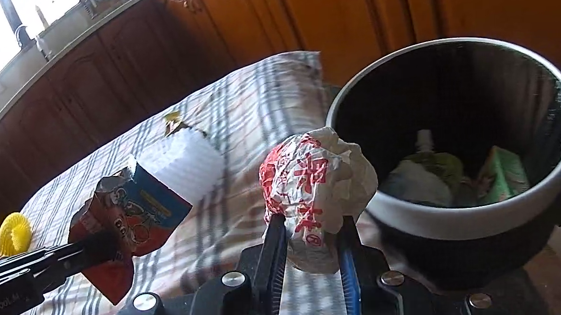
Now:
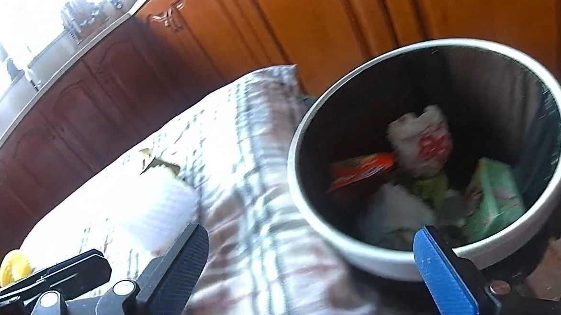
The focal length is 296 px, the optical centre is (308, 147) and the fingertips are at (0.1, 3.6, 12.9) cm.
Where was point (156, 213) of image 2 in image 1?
[185, 172]
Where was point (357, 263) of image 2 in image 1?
[390, 222]
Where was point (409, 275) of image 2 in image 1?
[432, 233]
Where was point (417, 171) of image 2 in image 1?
[435, 156]
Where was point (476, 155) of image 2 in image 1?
[488, 145]
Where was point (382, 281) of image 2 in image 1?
[409, 238]
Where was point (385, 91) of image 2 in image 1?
[411, 78]
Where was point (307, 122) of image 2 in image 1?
[341, 98]
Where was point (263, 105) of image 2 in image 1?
[292, 83]
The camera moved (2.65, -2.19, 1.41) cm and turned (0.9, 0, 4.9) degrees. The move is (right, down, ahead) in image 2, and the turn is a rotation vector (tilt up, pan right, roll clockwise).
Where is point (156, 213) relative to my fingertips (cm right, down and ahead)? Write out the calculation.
Match in image 1: (185, 172)
Lens distortion: too large to triangulate
Depth ≈ 22.4 cm
Right of the camera ≈ -13.0 cm
Down from the camera ≈ 5.6 cm
From the fingertips = (right, down, depth) - fingertips = (-13.0, 5.6, 22.4) - (0.1, 3.6, 12.9) = (-13.1, 2.0, 9.5) cm
Between the fingers? no
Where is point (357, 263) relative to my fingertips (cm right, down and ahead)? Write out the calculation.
Match in image 1: (390, 222)
Lens distortion: too large to triangulate
Depth ≈ 15.7 cm
Right of the camera ≈ 2.8 cm
Down from the camera ≈ 6.6 cm
From the fingertips = (right, down, depth) - fingertips = (2.8, 6.6, 15.7) - (0.1, 3.6, 12.9) = (2.7, 3.0, 2.8) cm
Between the fingers? no
